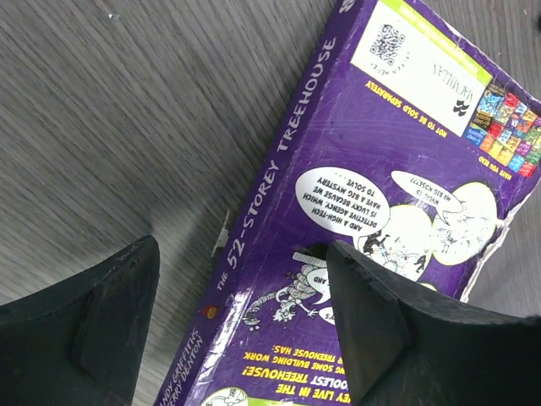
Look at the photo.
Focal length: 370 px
The distance from the camera to the surface at x=210, y=361 comes out to 14.0 centimeters.
Measured from the camera, the farther of the surface at x=179, y=300 and the surface at x=155, y=52 is the surface at x=179, y=300.
Along the camera's viewing axis, the surface at x=439, y=180 is 16.4 centimeters out.
The distance from the camera to the surface at x=207, y=313 comes out to 14.4 centimeters.
